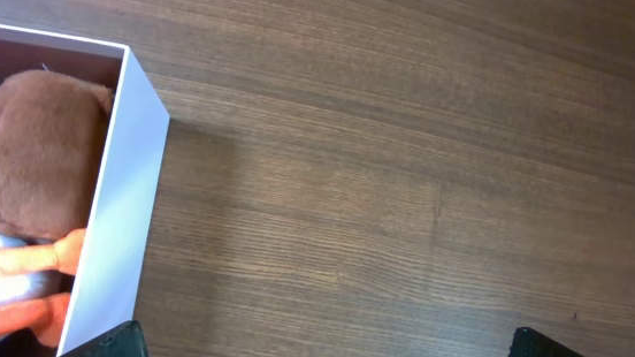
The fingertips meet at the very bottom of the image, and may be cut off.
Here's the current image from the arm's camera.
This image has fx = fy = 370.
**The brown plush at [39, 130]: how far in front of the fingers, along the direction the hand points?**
Roughly 12.7 cm.

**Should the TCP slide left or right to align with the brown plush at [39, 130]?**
Should be left.

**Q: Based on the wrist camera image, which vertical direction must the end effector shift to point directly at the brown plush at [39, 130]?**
Shift up.

